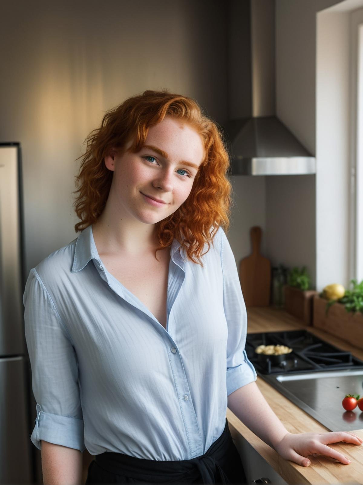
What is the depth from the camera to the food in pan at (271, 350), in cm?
195.3
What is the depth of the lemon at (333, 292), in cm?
226.8
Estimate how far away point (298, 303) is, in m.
2.430
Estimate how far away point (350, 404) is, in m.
1.455
